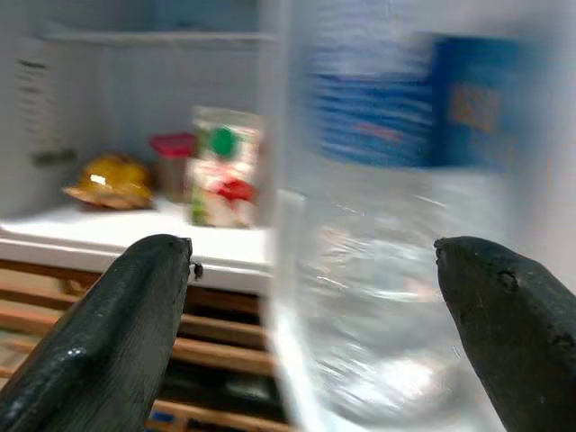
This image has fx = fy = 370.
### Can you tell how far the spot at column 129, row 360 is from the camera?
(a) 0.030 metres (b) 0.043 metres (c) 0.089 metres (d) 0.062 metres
(d)

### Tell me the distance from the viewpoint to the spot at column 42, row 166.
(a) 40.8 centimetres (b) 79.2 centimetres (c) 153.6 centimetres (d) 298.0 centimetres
(a)

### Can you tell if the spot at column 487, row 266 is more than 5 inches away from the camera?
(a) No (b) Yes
(a)

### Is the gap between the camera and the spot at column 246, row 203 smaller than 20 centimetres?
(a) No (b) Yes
(a)

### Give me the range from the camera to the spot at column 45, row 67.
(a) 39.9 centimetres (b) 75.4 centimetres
(a)

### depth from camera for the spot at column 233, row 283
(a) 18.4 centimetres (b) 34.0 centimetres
(b)

